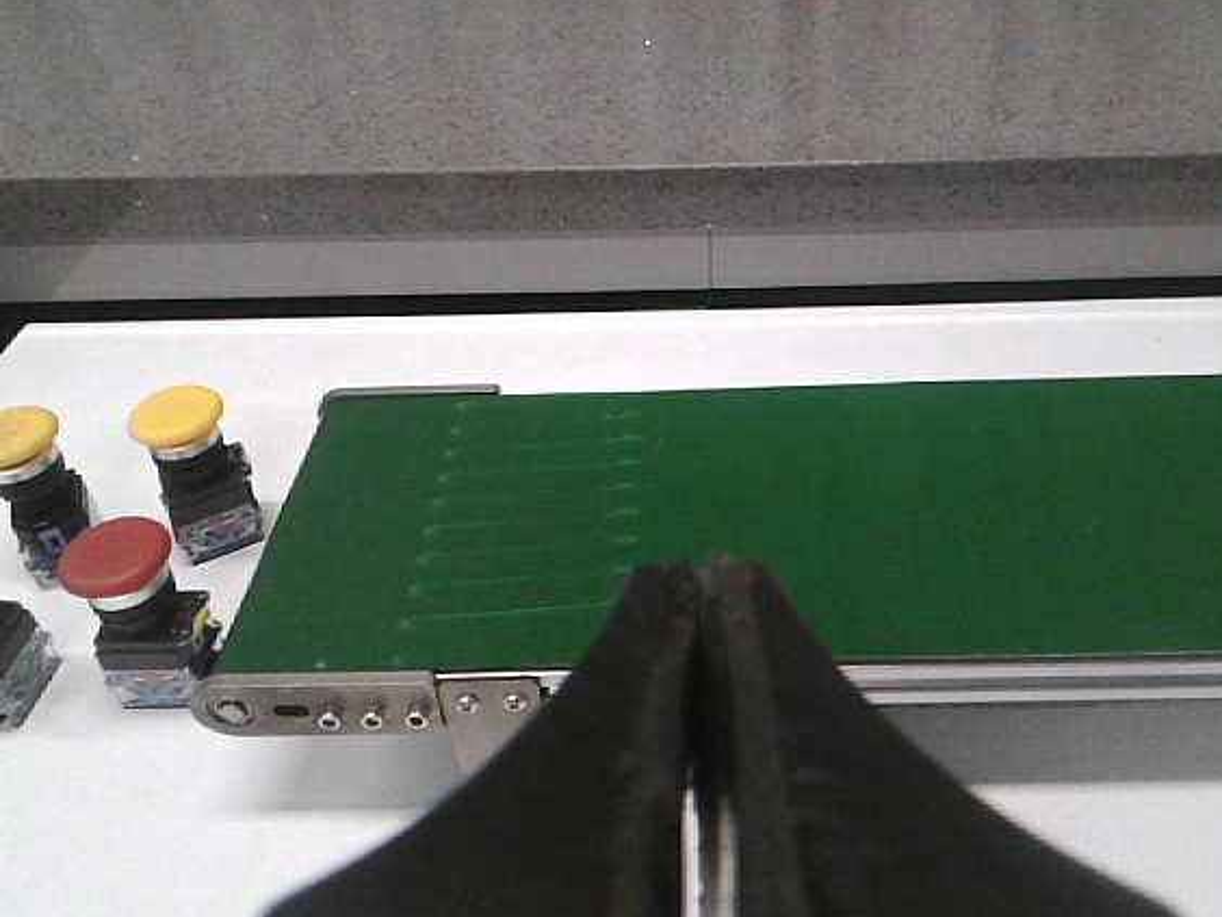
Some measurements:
Q1. Is the domed yellow-orange button at x=180, y=415 less broad than 0.08 meters?
A1. yes

Q2. Starting at the domed yellow-orange button at x=180, y=415 in the picture, would you move down or up to reach the red button at x=118, y=556?
A2. down

Q3. Which way sideways should the red button at x=118, y=556 move so that it sits halfway across the photo horizontally?
A3. right

